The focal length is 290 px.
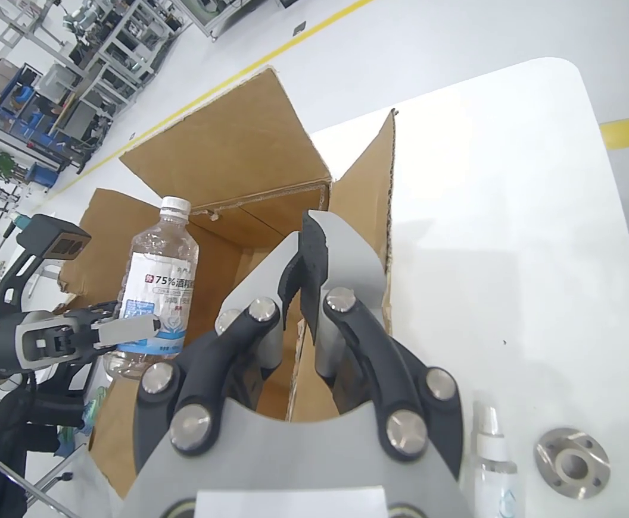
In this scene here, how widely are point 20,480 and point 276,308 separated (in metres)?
1.911

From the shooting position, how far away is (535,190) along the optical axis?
1.076 feet

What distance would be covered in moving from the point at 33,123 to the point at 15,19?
5.169 feet

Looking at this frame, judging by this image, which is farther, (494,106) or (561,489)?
(494,106)

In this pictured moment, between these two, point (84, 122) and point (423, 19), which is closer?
point (423, 19)

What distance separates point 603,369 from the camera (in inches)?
9.95

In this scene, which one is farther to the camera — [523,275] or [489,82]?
[489,82]

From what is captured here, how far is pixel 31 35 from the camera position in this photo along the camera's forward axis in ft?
11.232

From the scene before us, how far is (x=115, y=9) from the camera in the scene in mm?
3502

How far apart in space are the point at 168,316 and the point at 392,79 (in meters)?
1.552

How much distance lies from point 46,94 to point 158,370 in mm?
5777

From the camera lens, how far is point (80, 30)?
3469 mm

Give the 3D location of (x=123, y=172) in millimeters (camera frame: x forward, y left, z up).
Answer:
(3074, 2214, 980)

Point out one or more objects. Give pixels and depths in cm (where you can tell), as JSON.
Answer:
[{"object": "metal ring", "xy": [573, 462]}, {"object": "small spray bottle", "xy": [497, 498], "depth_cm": 25.0}]

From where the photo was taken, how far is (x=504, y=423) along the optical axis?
0.283 metres

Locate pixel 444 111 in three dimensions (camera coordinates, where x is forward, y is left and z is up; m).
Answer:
(0.428, -0.200, 0.229)

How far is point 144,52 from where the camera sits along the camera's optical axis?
155.42 inches

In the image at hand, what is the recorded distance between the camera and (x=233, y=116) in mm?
256
